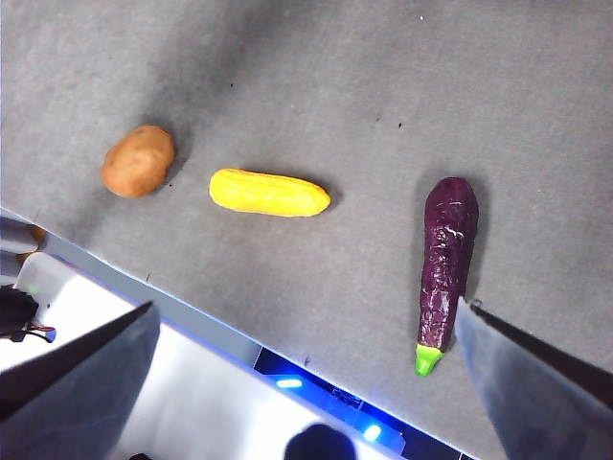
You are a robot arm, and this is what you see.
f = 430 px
1. Estimate, in the real 3D scene, the distance from the desk located at (x=335, y=97) to point (x=227, y=389). Give it in centimetres. Return JSON.
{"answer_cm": 41.9}
2. Can you tell how far the desk located at (x=335, y=97) is from the camera? Give it in centimetres. Return JSON.
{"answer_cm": 46.1}
3. Point (x=21, y=285) — depth? Give it in centimetres. Return JSON.
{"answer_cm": 58.2}
4. How much distance lies between point (x=518, y=416) and the eggplant located at (x=446, y=259), point to point? Give it in centimetres. Return JSON.
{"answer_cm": 30.6}
5. The eggplant located at (x=446, y=259) — depth? Give it in centimetres. Return JSON.
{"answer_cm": 35.1}
